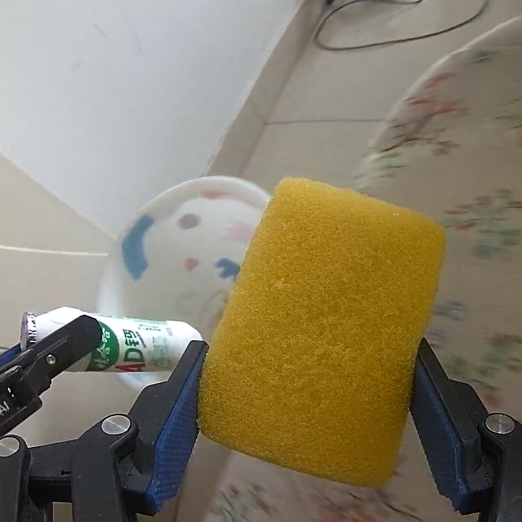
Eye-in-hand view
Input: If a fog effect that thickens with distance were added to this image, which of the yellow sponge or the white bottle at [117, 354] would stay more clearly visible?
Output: the yellow sponge
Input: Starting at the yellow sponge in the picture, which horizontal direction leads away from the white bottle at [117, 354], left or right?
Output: right
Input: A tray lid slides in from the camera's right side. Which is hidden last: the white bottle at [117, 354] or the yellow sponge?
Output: the white bottle
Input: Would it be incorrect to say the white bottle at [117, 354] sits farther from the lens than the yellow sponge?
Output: no
